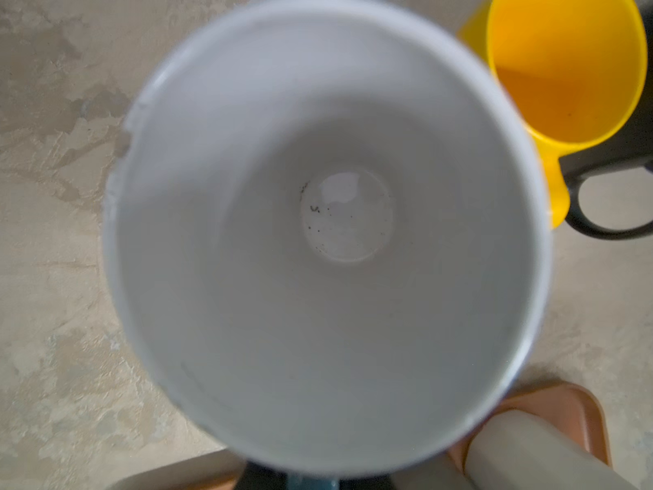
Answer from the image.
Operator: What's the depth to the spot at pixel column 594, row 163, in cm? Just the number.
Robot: 17.7
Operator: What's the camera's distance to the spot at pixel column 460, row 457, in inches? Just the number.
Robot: 8.7
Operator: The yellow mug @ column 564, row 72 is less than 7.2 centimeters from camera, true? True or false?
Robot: false
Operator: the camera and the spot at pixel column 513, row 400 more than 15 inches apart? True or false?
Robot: false
